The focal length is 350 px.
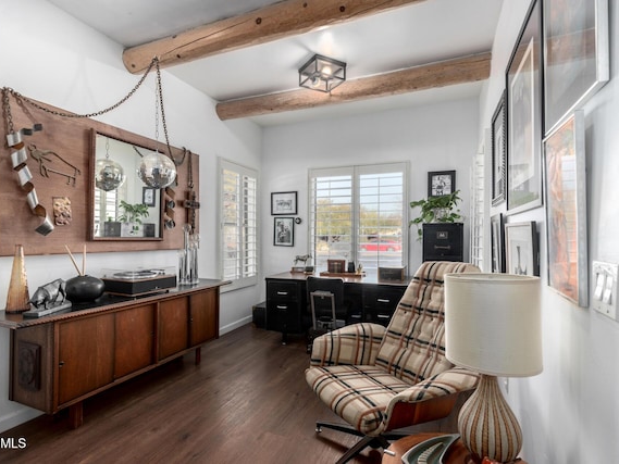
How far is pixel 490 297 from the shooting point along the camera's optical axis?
1025 millimetres

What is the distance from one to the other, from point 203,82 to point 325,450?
3676 millimetres

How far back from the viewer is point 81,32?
8.92ft

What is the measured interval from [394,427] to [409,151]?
3.64 metres

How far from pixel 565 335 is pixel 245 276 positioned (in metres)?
4.16

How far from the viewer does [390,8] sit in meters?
2.28

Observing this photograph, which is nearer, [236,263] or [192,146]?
[192,146]

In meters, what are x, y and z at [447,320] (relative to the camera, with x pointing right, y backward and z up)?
(0.45, -1.17, -0.29)

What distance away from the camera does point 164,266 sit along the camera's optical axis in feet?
11.7

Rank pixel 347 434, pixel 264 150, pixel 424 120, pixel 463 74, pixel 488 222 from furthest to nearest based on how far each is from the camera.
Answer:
pixel 264 150 → pixel 424 120 → pixel 463 74 → pixel 488 222 → pixel 347 434

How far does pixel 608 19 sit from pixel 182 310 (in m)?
3.12

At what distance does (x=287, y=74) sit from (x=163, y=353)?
117 inches

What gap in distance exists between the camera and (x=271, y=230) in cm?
531

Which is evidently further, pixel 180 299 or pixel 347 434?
pixel 180 299

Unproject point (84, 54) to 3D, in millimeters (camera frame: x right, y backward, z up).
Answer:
(-1788, -2745, 1407)

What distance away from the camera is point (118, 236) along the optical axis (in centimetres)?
301

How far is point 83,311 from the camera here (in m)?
2.20

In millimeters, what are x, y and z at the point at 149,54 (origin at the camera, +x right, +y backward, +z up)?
(-1368, -2978, 1516)

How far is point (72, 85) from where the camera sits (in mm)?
2656

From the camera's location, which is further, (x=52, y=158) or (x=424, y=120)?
(x=424, y=120)

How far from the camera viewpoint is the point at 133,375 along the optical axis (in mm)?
2595

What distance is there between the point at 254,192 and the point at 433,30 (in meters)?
3.07

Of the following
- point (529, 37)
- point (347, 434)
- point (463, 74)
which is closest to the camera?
point (529, 37)
